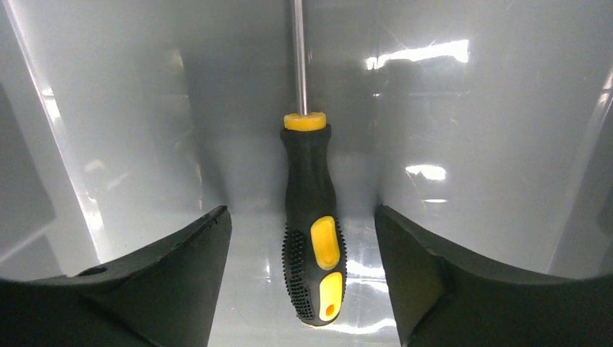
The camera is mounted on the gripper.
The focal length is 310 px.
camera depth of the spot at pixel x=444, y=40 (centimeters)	12.3
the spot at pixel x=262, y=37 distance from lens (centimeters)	12.6
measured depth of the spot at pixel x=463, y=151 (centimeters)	14.1
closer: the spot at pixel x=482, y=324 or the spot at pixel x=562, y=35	spot at pixel x=482, y=324
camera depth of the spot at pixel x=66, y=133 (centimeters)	14.5
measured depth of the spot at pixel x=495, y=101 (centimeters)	13.1
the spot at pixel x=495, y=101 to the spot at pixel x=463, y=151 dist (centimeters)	2.4
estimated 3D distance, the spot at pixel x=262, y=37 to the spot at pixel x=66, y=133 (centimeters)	10.3
